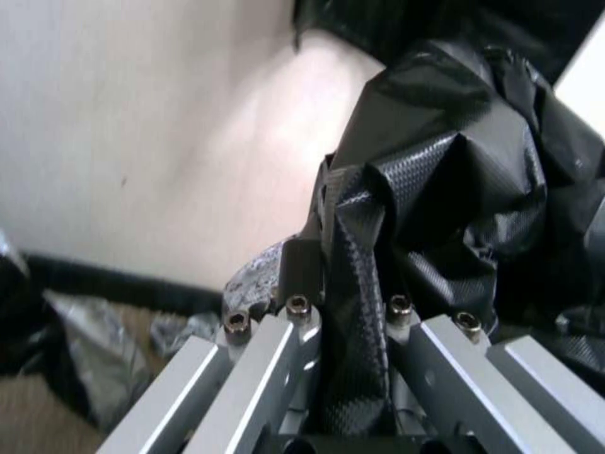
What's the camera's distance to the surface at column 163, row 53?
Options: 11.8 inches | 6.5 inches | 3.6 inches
11.8 inches
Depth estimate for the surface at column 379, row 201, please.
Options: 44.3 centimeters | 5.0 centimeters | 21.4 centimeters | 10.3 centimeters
10.3 centimeters
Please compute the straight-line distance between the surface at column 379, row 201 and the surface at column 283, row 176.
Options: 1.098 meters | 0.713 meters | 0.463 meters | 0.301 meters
0.301 meters
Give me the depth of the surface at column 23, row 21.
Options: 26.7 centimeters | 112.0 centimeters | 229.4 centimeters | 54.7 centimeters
26.7 centimeters
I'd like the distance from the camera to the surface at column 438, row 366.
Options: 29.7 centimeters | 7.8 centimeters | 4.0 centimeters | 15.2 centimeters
7.8 centimeters
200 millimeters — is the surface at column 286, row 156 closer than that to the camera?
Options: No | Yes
No
